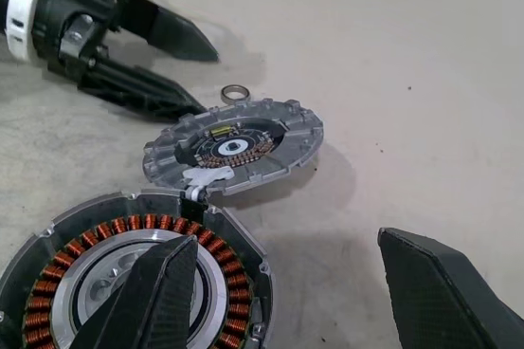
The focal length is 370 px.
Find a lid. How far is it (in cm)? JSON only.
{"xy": [235, 148], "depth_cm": 17.8}
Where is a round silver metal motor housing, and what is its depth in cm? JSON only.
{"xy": [104, 266], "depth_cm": 12.9}
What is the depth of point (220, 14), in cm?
30.6
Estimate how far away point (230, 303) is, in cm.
12.8
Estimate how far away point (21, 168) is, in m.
0.180
